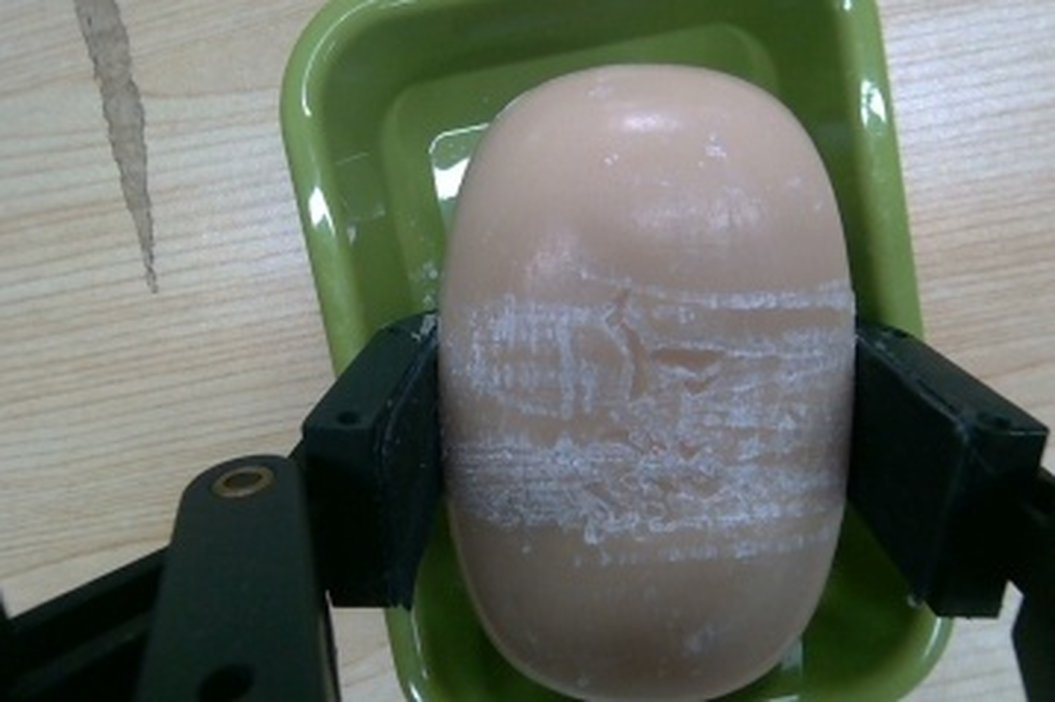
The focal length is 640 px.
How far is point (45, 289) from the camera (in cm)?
13.9
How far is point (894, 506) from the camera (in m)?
0.074
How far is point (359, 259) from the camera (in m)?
0.100
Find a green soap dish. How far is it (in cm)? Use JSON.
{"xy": [409, 66], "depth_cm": 11.1}
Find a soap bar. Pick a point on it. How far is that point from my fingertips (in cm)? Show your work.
Where the fingertips would meet: pixel (630, 361), depth ≈ 11.2 cm
Soap bar: pixel (647, 298), depth ≈ 6.6 cm
Forward = object depth − fingertip depth = 6.6 − 11.2 = -4.6 cm
Right of the fingertips ≈ -0.2 cm
Down from the fingertips ≈ -0.7 cm
Total distance = √(forward² + right² + down²) = √((-4.6)² + (-0.2)² + (-0.7)²) = 4.7 cm
